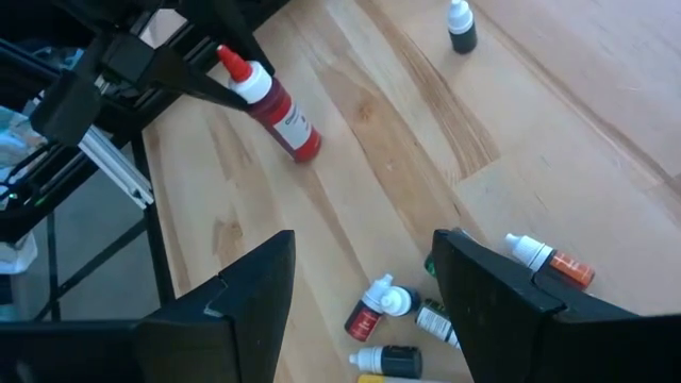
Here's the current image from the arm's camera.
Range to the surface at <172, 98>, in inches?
16.7in or so.

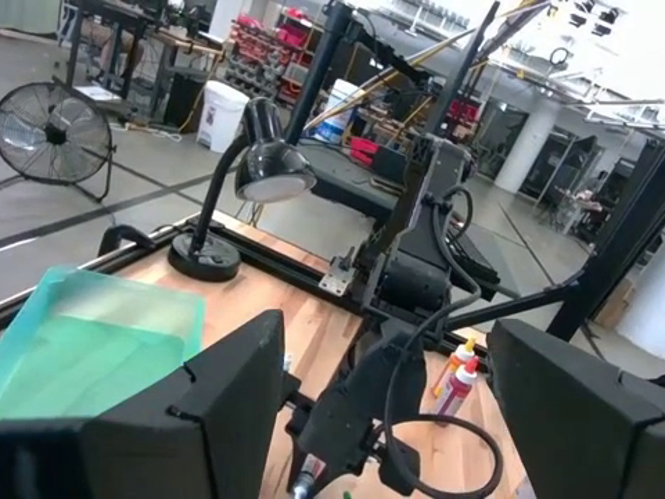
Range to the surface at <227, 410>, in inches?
2.6in or so.

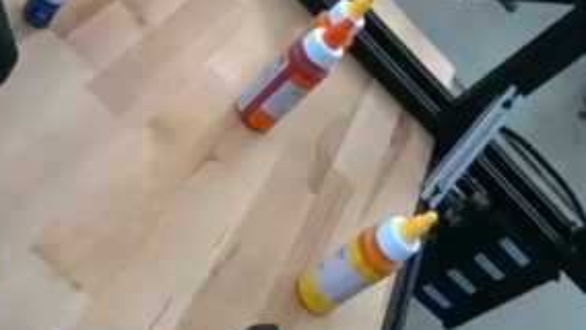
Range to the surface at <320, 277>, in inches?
18.2in or so.

